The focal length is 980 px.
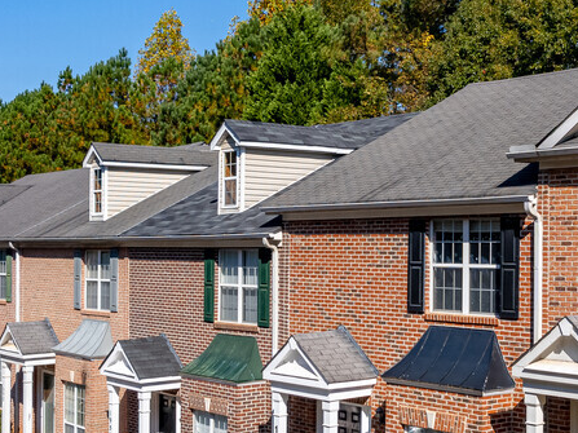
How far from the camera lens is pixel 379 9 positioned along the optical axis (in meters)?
52.6

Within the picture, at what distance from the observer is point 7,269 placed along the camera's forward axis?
107ft

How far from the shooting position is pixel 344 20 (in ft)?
172

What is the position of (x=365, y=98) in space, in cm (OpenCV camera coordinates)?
(376, -571, 4740)

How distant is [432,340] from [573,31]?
65.7 feet

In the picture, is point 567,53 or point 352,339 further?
point 567,53

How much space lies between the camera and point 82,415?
1059 inches

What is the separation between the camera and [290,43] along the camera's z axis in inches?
1879

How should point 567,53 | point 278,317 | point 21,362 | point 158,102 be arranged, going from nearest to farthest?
point 278,317 → point 21,362 → point 567,53 → point 158,102

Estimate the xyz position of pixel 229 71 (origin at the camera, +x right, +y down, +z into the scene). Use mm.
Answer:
(-2950, -7351, 50138)

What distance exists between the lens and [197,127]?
5105cm

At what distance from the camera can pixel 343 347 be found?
1819 centimetres

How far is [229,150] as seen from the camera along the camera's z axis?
23.4 metres

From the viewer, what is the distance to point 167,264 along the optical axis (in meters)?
24.2

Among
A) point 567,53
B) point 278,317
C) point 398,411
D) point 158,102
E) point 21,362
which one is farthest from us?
point 158,102

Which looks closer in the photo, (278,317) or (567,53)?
(278,317)

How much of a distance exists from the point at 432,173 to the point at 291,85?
97.3ft

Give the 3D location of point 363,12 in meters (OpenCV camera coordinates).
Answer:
(4.08, -10.94, 52.36)

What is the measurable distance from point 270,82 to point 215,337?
1066 inches

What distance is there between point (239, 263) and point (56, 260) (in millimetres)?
9540

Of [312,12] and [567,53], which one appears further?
[312,12]

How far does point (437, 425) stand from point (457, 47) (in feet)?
87.7

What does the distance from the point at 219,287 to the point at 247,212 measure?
1849 mm
